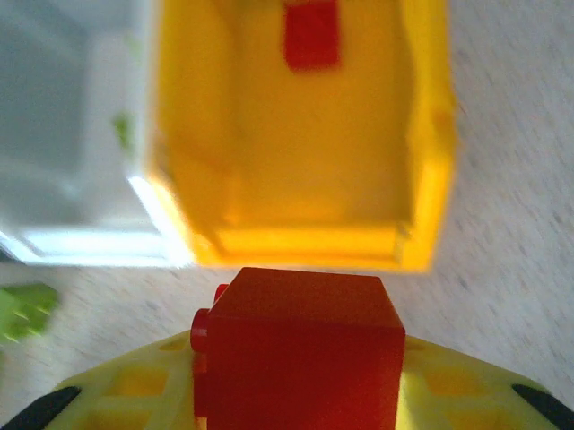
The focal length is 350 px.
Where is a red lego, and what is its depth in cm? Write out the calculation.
Location: (303, 349)
Opposite edges: (195, 348), (403, 348)
Span in pixels = 403 - 195 = 208 px
Actual span: about 4.3 cm
Depth = focal length * actual span / span in pixels = 350 * 4.3 / 208 = 7.2 cm
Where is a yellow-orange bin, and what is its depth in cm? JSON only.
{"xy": [283, 165], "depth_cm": 21.4}
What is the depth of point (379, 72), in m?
0.207
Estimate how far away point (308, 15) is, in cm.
19.5
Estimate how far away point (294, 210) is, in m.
0.211
